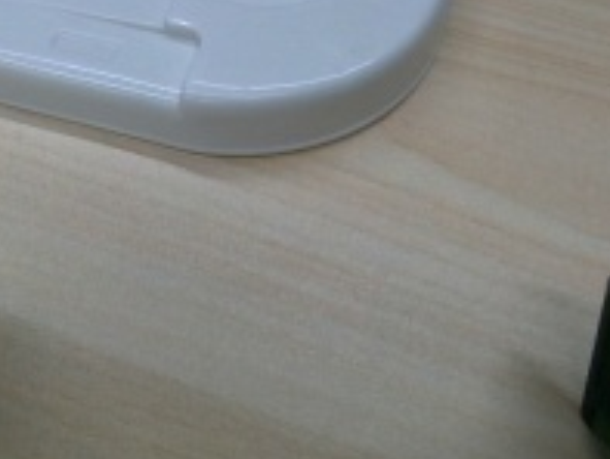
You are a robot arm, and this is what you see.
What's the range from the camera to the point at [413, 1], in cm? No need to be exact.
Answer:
I'd estimate 12 cm.
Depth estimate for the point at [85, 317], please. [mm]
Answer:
The depth is 99 mm.
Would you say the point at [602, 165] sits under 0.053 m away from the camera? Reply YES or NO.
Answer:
NO
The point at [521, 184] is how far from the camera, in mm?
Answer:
Close to 122 mm.
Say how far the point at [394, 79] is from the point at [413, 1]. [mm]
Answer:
Estimated: 15 mm.
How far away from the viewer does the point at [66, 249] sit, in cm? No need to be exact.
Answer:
Around 10 cm.
